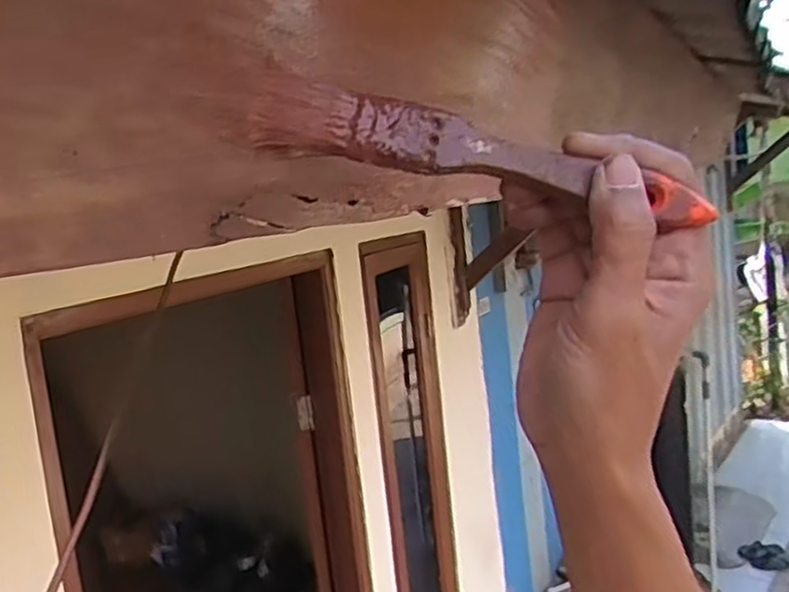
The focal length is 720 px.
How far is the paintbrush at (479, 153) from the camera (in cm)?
25.6
